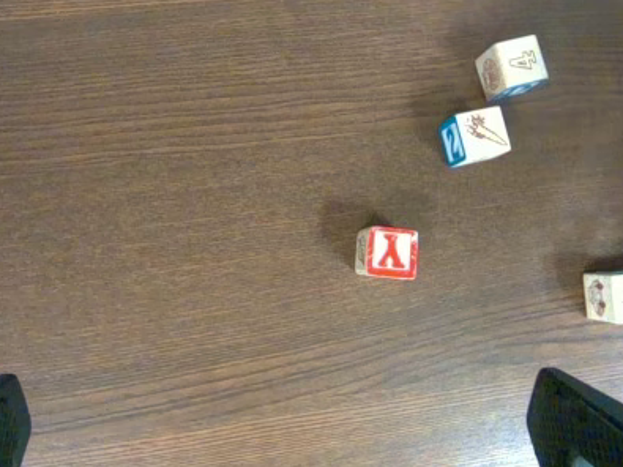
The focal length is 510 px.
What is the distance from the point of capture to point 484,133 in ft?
1.08

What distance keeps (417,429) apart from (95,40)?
0.34m

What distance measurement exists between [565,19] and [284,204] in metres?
0.25

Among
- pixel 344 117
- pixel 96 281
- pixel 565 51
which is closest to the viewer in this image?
pixel 96 281

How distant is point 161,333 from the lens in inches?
12.79

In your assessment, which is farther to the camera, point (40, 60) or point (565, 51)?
point (565, 51)

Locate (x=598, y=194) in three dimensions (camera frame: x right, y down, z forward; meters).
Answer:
(0.202, -0.027, 0.370)

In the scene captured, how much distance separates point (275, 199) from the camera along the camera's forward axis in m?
0.34

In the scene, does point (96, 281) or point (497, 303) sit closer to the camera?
point (96, 281)

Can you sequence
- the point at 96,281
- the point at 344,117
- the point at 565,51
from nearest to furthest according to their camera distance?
the point at 96,281
the point at 344,117
the point at 565,51

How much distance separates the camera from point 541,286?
360 mm

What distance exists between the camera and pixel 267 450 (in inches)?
12.94

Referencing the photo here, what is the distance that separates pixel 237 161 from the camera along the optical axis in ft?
1.11

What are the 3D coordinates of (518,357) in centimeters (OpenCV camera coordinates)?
(13.8, 8.3, 35.5)

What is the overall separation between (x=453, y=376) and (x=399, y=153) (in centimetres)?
15.3

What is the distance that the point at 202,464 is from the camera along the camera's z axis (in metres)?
0.32

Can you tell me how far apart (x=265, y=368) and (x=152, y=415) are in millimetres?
77

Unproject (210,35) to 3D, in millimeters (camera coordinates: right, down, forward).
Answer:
(-69, -135, 342)

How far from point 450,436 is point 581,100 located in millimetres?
252

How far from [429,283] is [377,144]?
0.10 m

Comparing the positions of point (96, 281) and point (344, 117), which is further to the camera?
point (344, 117)

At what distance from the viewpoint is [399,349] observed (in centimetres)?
34.4

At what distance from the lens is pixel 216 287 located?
13.04 inches
